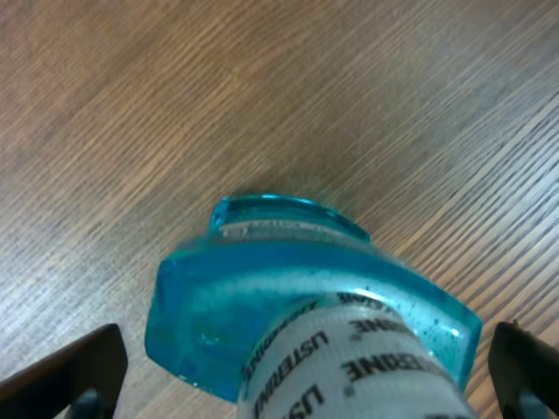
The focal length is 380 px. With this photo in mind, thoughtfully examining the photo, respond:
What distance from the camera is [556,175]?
20.9 cm

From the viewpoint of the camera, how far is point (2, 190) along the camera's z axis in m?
0.200

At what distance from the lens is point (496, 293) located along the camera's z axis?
217mm

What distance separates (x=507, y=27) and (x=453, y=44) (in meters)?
0.033

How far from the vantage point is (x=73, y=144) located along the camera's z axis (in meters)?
0.198

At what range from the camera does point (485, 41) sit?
0.650 feet

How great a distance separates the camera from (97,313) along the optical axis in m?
0.210

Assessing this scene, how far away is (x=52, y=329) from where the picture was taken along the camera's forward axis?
0.688 ft

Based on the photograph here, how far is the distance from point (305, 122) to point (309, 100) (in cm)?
1.2

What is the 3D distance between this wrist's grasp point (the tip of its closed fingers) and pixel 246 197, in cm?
11.5

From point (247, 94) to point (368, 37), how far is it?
0.232 ft

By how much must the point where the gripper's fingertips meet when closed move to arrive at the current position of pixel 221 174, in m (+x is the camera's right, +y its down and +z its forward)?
(-0.036, -0.053, 0.107)

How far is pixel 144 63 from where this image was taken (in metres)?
0.194

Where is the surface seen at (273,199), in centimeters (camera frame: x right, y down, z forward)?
(-0.3, -0.5, 20.1)

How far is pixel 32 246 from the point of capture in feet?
0.669

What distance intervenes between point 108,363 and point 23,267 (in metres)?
0.146

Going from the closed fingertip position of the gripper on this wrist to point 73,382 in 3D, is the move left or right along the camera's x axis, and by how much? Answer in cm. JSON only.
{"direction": "left", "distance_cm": 4.8}

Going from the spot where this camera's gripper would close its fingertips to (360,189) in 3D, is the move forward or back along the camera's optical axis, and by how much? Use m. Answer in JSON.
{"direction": "forward", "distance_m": 0.111}

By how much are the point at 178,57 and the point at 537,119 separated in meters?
0.200

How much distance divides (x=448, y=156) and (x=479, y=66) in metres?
0.052

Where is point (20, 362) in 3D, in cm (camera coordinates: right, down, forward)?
(-13.8, 8.2, 21.1)

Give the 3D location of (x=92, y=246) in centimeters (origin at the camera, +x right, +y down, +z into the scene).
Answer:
(-9.7, 1.9, 20.5)
